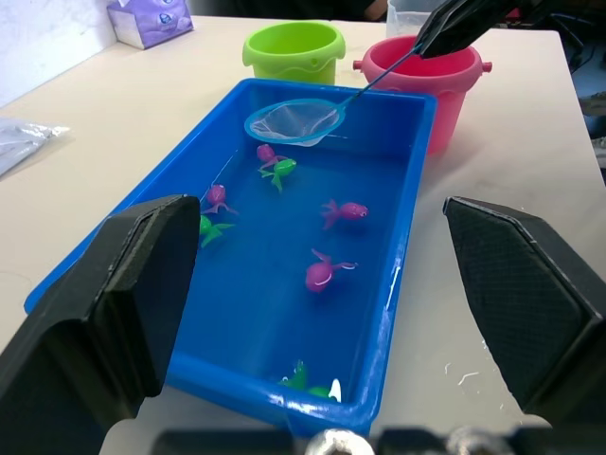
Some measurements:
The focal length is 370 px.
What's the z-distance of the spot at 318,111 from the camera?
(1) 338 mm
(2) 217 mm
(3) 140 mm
1
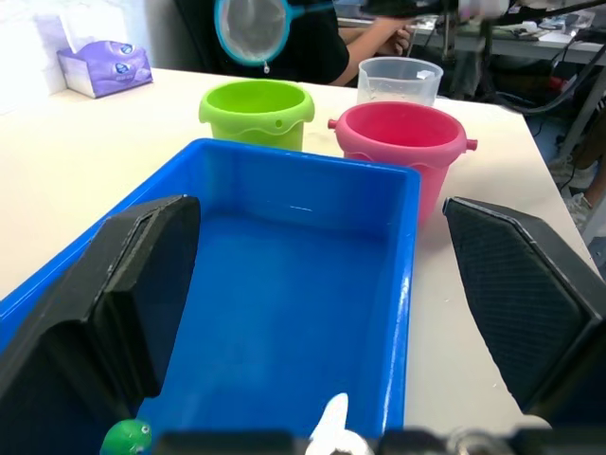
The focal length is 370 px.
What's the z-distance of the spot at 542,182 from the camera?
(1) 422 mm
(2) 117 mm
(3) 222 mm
1
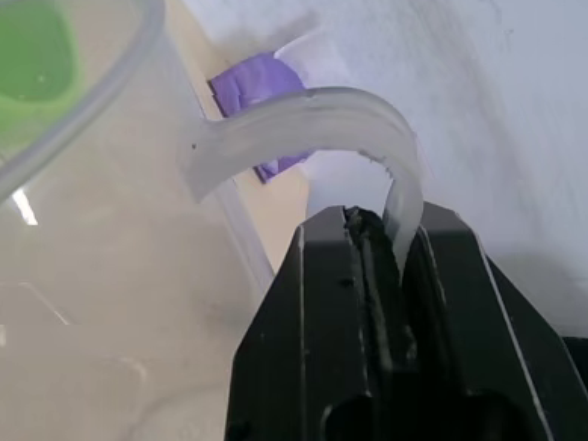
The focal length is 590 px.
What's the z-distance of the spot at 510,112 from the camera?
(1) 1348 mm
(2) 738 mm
2
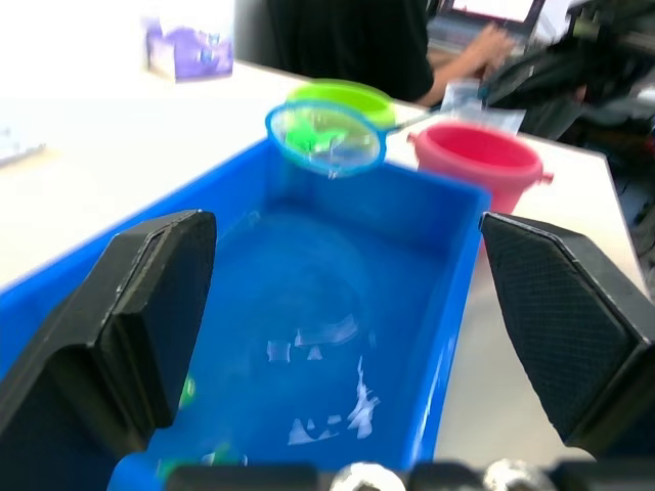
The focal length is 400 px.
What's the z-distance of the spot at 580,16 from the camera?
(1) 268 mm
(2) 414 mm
1
